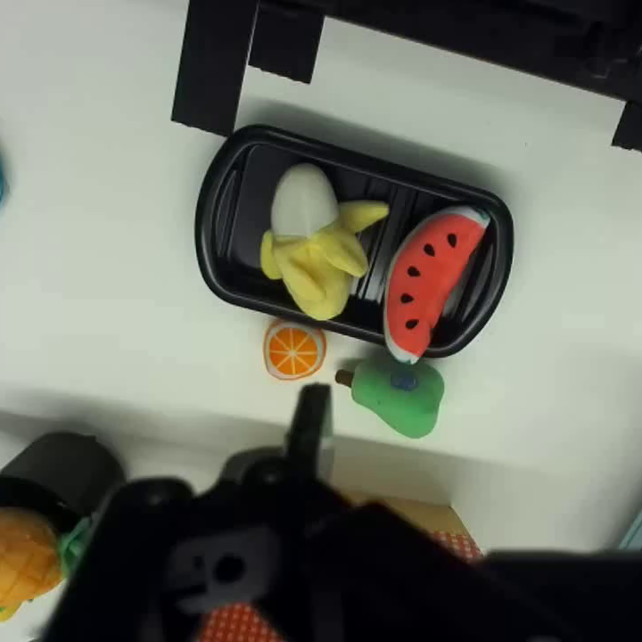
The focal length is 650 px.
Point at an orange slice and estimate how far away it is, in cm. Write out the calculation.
Position in the image: (293, 349)
Endpoints: (262, 344), (324, 361)
Size in the image = √((324 − 262)² + (361 − 344)²) = 64 px
Physical size ≈ 5.6 cm
Depth = focal length × physical size / size in the image = 650 × 5.6 / 64 = 56.9 cm
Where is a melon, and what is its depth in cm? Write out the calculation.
Position in the image: (431, 277)
Endpoints: (388, 348), (459, 206)
Size in the image = √((459 − 388)² + (348 − 206)²) = 159 px
Physical size ≈ 12.8 cm
Depth = focal length × physical size / size in the image = 650 × 12.8 / 159 = 52.3 cm
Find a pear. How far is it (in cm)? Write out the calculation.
Position in the image: (407, 406)
Endpoints: (359, 359), (438, 416)
Size in the image = √((438 − 359)² + (416 − 359)²) = 97 px
Physical size ≈ 8.7 cm
Depth = focal length × physical size / size in the image = 650 × 8.7 / 97 = 58.3 cm
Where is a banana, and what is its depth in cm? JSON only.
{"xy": [318, 258], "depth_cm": 51.2}
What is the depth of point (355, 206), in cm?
52.9
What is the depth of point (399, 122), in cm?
51.6
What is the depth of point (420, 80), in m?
0.503
